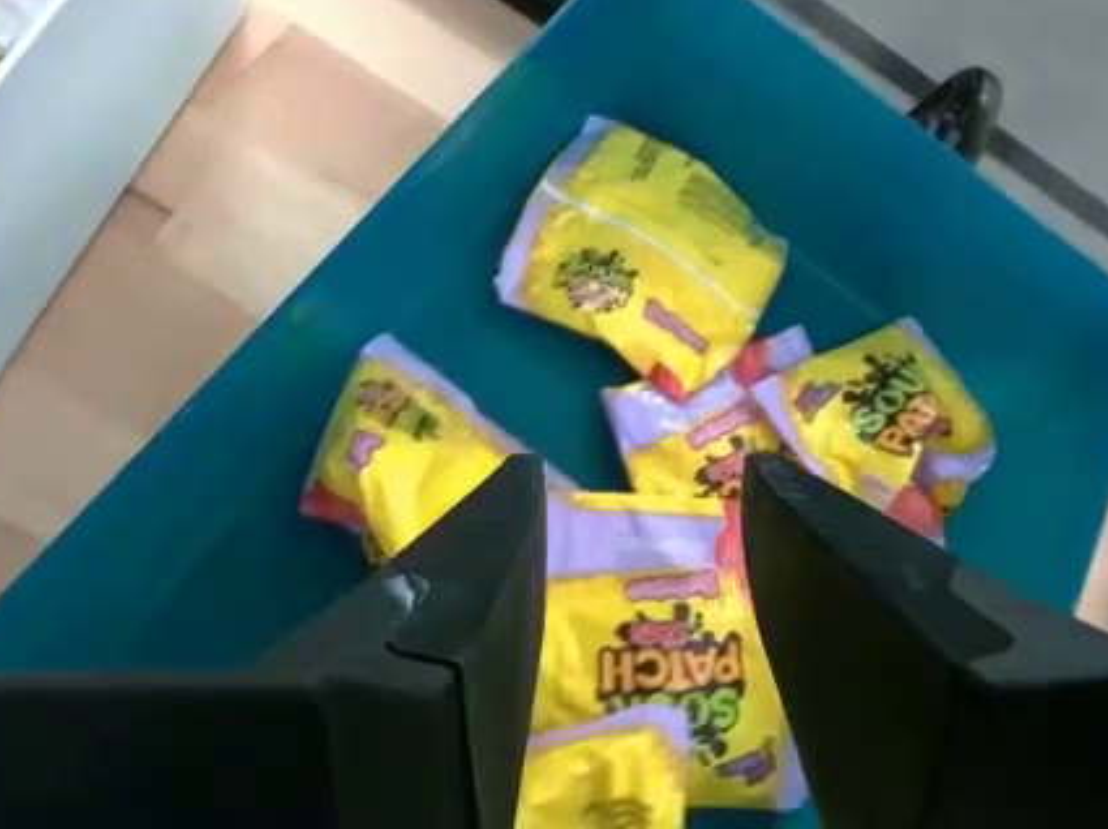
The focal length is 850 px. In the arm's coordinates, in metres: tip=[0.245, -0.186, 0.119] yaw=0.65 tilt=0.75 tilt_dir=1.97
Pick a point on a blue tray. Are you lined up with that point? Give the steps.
Blue tray: at (186, 569)
Going straight down, the gripper lands at: (519, 588)
Offset right in the image ≈ -0.082 m
Offset up in the image ≈ 0.002 m
Image right, in the arm's axes = (cos(yaw), sin(yaw)) = (cos(0.65), sin(0.65)) = (0.796, 0.605)
Image up, in the arm's axes = (-sin(yaw), cos(yaw)) = (-0.605, 0.796)
Move = offset right · image right + offset up · image up = -0.082 · (0.796, 0.605) + 0.002 · (-0.605, 0.796) = (-0.066, -0.048) m
New position = tip + move = (0.245, -0.186) + (-0.066, -0.048) = (0.179, -0.234) m
Distance to move = √((-0.066)² + (-0.048)²) = 0.082 m
Lined up (within 0.02 m)? 0.082 ≥ 0.02, so no
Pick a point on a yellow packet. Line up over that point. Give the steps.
Yellow packet: at (413, 449)
Going straight down, the gripper lands at: (519, 588)
Offset right in the image ≈ -0.031 m
Offset up in the image ≈ 0.029 m
Image right, in the arm's axes = (cos(yaw), sin(yaw)) = (cos(0.65), sin(0.65)) = (0.796, 0.605)
Image up, in the arm's axes = (-sin(yaw), cos(yaw)) = (-0.605, 0.796)
Move = offset right · image right + offset up · image up = -0.031 · (0.796, 0.605) + 0.029 · (-0.605, 0.796) = (-0.042, 0.004) m
New position = tip + move = (0.245, -0.186) + (-0.042, 0.004) = (0.203, -0.182) m
Distance to move = √((-0.042)² + 0.004²) = 0.042 m
Lined up before the move (within 0.02 m)? 0.042 ≥ 0.02, so no
